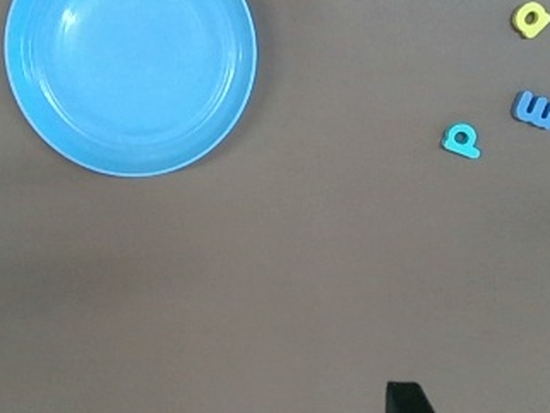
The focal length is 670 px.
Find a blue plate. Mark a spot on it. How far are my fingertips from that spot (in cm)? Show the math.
Where the fingertips would meet: pixel (193, 397), depth: about 16.4 cm
Blue plate: pixel (132, 50), depth: about 53.8 cm
Ahead = object depth - fingertip depth = 53.8 - 16.4 = 37.4 cm
Right of the fingertips: about -7.2 cm
Down from the fingertips: about -14.0 cm
Distance = sqrt(ahead^2 + right^2 + down^2) = sqrt(37.4^2 + (-7.2)^2 + (-14.0)^2) = 40.6 cm
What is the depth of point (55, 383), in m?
0.598
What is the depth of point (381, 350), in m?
0.593
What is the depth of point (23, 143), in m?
0.557
